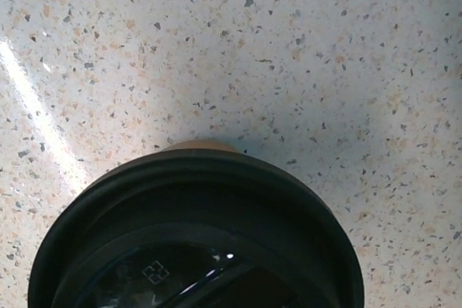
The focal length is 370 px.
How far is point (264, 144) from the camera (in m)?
0.176
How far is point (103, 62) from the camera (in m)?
0.164
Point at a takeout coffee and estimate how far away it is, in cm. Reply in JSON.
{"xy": [195, 298], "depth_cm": 8.4}
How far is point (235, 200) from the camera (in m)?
0.084
